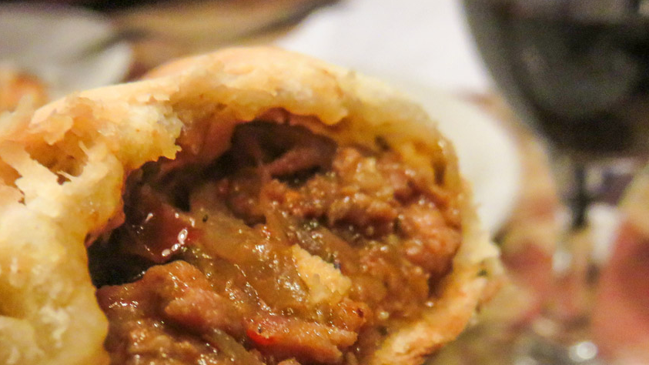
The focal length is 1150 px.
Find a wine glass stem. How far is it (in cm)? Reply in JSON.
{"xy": [571, 266], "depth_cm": 38.3}
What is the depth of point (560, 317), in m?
0.379
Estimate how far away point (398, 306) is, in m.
0.242
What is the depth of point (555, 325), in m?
0.378
